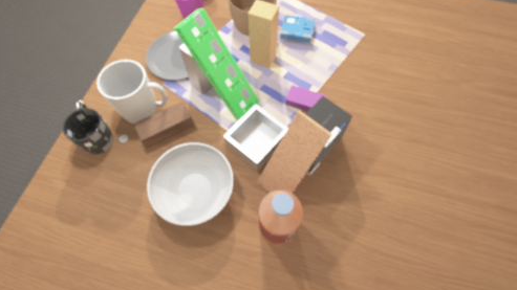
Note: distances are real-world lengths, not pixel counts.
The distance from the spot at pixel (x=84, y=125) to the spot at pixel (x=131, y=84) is 12.6cm.
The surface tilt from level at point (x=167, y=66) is 0°.
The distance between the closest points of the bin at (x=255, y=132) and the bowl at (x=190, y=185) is 2.9cm.
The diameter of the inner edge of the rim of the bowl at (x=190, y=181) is 14.8cm.
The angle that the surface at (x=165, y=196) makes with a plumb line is 52°.
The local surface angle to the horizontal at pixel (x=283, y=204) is 0°.
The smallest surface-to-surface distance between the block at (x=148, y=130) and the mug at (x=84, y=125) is 5.1cm.
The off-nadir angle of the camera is 25°.
